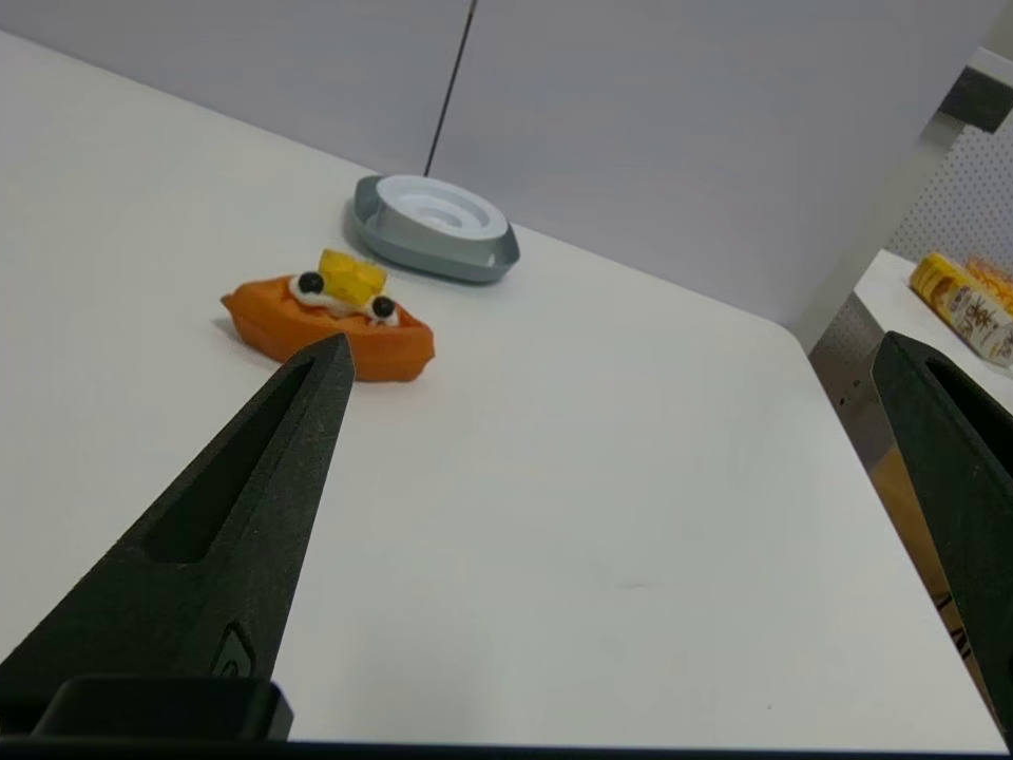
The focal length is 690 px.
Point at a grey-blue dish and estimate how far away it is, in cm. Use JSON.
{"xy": [498, 264], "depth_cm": 53.8}
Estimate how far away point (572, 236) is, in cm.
67.6
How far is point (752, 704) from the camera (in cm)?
30.7
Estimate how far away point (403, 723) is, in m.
0.24
